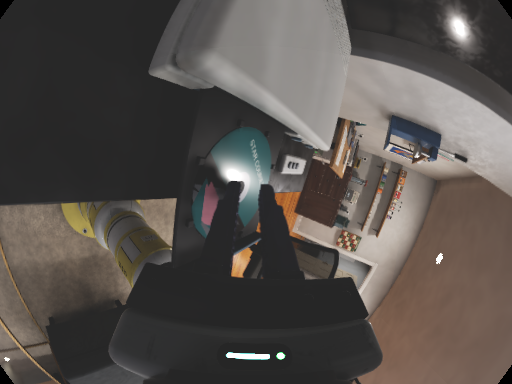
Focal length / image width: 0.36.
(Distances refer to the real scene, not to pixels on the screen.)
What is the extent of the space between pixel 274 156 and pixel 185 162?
13.1cm

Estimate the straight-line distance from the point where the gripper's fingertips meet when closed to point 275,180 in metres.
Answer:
0.156

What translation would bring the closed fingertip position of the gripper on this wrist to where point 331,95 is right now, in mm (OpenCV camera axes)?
(111, -134, 54)

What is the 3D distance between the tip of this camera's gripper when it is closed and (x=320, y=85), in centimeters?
13.8

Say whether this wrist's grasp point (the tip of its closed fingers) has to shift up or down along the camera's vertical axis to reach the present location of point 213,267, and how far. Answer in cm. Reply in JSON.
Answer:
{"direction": "down", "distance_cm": 3.2}

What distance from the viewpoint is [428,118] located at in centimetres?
49.9

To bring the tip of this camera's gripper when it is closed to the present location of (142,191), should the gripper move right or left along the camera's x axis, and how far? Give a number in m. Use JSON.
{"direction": "left", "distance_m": 0.078}

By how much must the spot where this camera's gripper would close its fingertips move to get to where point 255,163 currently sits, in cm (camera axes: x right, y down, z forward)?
(0.5, -2.8, 2.3)

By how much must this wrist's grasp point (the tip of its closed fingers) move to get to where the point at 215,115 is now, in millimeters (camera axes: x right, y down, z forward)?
(-24, -54, -44)

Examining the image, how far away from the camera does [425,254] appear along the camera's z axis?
2114 millimetres

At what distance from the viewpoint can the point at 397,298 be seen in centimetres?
236.8

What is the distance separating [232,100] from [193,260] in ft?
0.475

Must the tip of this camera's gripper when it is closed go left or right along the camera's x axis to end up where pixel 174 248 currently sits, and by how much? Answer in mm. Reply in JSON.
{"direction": "left", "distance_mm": 60}

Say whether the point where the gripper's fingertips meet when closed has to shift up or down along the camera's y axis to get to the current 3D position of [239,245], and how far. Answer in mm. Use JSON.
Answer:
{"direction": "down", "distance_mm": 64}

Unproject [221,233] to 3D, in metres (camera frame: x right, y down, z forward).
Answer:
(-0.018, 0.022, 0.095)

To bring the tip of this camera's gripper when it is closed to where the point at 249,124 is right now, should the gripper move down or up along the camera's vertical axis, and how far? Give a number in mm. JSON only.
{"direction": "up", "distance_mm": 60}

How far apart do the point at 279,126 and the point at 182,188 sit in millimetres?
139

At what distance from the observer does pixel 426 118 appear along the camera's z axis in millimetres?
509

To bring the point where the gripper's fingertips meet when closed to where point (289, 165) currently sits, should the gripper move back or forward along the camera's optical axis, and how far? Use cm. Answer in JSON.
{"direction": "forward", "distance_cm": 14.5}

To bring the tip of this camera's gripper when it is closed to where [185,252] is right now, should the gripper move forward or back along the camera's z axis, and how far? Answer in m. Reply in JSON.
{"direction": "back", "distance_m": 0.022}
